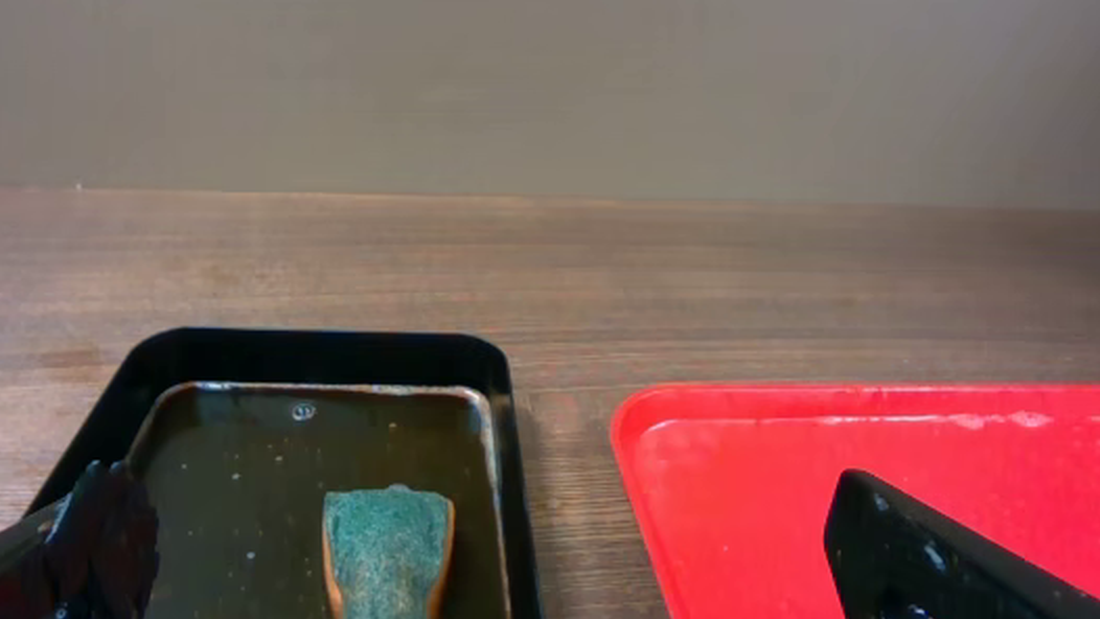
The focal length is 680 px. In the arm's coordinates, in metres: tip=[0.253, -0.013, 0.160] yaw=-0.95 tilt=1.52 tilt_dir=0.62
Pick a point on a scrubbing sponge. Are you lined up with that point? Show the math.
Scrubbing sponge: at (385, 525)
Spot straight below the gripper: below the image
Gap right in the image ≈ -0.029 m
Gap up in the image ≈ 0.113 m
Image right, in the arm's axes = (cos(yaw), sin(yaw)) = (cos(-0.95), sin(-0.95)) = (0.582, -0.813)
Image up, in the arm's axes = (-sin(yaw), cos(yaw)) = (0.813, 0.582)
Move = gap right * image right + gap up * image up = -0.029 * (0.582, -0.813) + 0.113 * (0.813, 0.582) = (0.075, 0.089) m
Goal = tip + move = (0.253, -0.013) + (0.075, 0.089) = (0.328, 0.076) m
Length of the move = sqrt(0.075^2 + 0.089^2) = 0.116 m
Lined up (within 0.02 m)? 0.116 >= 0.02, so no
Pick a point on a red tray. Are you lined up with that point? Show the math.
Red tray: at (1021, 456)
Spot straight below the gripper: below the image
Gap right in the image ≈ 0.302 m
Gap up in the image ≈ 0.203 m
Image right, in the arm's axes = (cos(yaw), sin(yaw)) = (cos(-0.95), sin(-0.95)) = (0.582, -0.813)
Image up, in the arm's axes = (-sin(yaw), cos(yaw)) = (0.813, 0.582)
Move = gap right * image right + gap up * image up = 0.302 * (0.582, -0.813) + 0.203 * (0.813, 0.582) = (0.341, -0.127) m
Goal = tip + move = (0.253, -0.013) + (0.341, -0.127) = (0.594, -0.140) m
Length of the move = sqrt(0.341^2 + (-0.127)^2) = 0.364 m
Lined up (within 0.02 m)? 0.364 >= 0.02, so no
